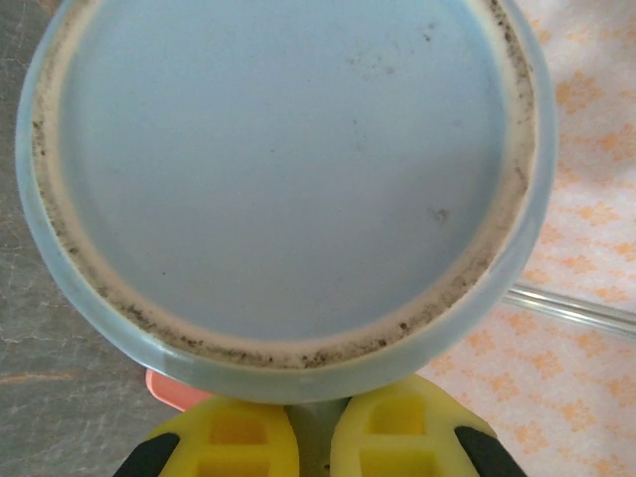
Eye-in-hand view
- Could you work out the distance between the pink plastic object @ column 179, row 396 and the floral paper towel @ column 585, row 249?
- around 26.6 inches
